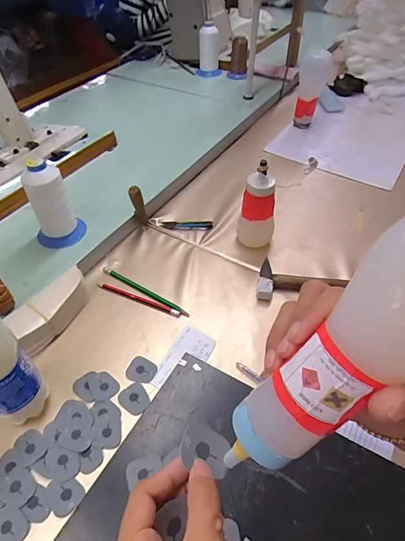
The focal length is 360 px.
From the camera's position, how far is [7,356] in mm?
364

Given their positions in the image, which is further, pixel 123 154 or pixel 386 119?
pixel 123 154

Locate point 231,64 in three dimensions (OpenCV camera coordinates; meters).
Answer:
(0.087, -0.626, 1.099)

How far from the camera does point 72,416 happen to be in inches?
17.23

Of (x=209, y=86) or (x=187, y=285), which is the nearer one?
(x=187, y=285)

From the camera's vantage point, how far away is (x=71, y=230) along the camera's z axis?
62.3 cm

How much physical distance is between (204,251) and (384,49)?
941 millimetres

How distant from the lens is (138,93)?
1068 mm

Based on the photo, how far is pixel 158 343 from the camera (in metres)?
0.51

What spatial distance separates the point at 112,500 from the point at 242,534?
132 mm

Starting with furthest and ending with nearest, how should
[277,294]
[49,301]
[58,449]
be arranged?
[277,294] > [49,301] > [58,449]

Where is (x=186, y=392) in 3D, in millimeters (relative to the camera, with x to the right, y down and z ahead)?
(-19, 148, 438)

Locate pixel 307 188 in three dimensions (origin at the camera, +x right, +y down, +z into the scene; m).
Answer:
(0.222, -0.173, 0.764)

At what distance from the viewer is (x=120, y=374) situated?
0.48 metres

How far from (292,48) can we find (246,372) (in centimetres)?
97.6

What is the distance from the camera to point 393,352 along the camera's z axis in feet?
0.56

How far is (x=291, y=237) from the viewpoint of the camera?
65.5 cm

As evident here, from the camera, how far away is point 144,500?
8.65 inches

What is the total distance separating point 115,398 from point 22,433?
110 mm

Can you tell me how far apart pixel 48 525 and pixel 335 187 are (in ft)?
2.43

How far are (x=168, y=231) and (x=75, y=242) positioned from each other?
0.17 metres

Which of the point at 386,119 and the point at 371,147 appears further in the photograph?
the point at 386,119

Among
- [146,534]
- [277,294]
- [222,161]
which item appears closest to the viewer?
[146,534]
